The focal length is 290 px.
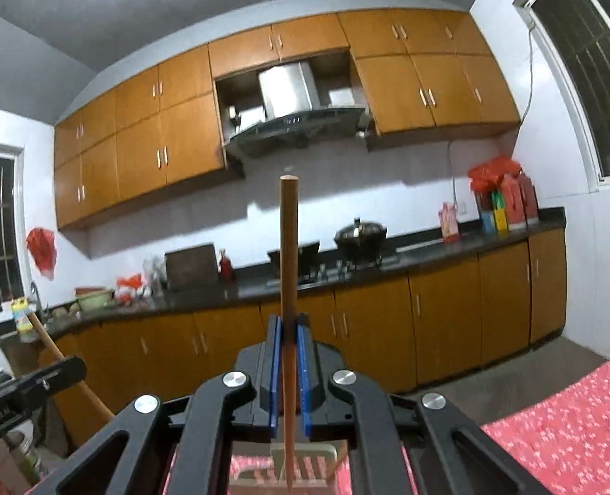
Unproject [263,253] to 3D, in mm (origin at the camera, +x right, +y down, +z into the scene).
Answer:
(-287, 42, 1985)

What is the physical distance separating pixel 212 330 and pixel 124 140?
1458 millimetres

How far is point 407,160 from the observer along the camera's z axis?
1.885 meters

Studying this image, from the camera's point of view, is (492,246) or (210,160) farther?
(210,160)

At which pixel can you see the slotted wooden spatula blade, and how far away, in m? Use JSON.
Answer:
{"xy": [290, 492], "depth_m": 0.192}

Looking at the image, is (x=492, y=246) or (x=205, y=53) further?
(x=205, y=53)

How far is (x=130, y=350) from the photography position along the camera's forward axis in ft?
4.917

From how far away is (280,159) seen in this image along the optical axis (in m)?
1.956

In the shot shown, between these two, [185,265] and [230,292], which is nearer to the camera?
[230,292]

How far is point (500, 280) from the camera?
1.317 meters

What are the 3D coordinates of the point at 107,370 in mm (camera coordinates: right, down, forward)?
(-1305, 829, 1457)

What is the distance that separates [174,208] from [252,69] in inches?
46.34

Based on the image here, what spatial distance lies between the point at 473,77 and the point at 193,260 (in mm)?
2389

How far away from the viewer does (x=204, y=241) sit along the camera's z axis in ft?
6.631

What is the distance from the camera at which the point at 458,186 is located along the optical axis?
73.23 inches

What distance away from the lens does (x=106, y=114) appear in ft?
5.413

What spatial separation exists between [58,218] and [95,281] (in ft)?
2.259

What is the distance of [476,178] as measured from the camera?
176.2 centimetres
